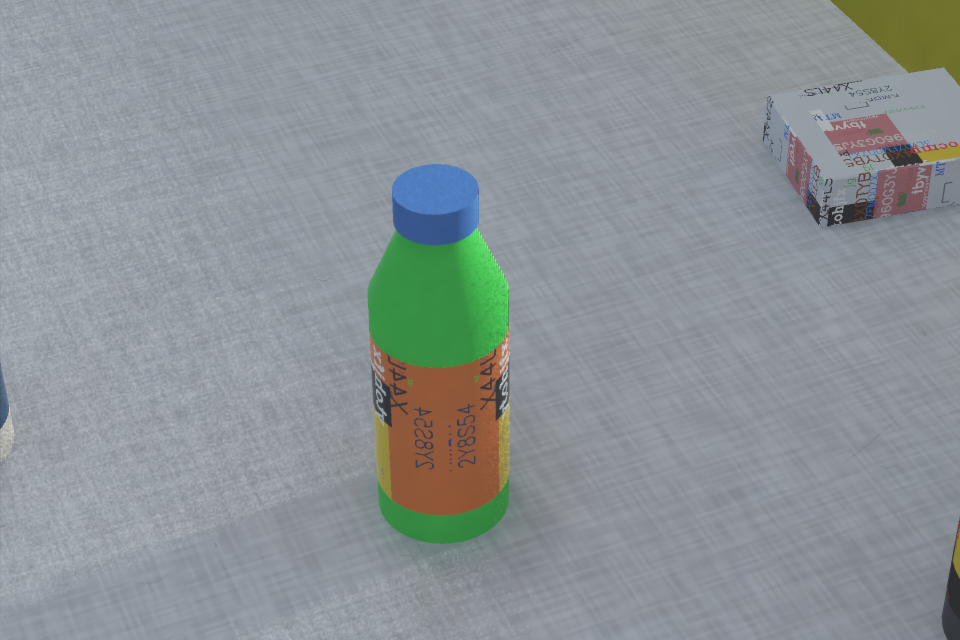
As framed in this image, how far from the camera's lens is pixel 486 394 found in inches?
30.26

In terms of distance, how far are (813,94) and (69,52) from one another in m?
0.38

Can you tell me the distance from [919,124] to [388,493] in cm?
33.0

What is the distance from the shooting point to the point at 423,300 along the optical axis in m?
0.74

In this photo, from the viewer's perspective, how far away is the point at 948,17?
145.7 centimetres

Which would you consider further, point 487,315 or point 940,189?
point 940,189

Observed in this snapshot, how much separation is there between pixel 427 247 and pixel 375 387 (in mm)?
69

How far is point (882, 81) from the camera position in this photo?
100.4 centimetres

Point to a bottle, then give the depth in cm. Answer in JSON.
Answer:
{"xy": [440, 363], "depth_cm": 75.1}

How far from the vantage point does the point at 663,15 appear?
3.622 ft

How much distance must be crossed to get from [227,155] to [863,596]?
0.39 meters

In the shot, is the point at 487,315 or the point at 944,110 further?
the point at 944,110

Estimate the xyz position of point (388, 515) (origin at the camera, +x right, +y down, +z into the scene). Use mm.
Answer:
(-35, 74, 813)

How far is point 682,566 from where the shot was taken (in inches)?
31.37

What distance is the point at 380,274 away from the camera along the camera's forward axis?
0.75m

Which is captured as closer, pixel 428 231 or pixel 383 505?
pixel 428 231

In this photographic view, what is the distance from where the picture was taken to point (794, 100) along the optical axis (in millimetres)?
993

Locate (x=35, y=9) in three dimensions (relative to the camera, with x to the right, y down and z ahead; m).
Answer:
(-0.232, -0.162, 1.115)
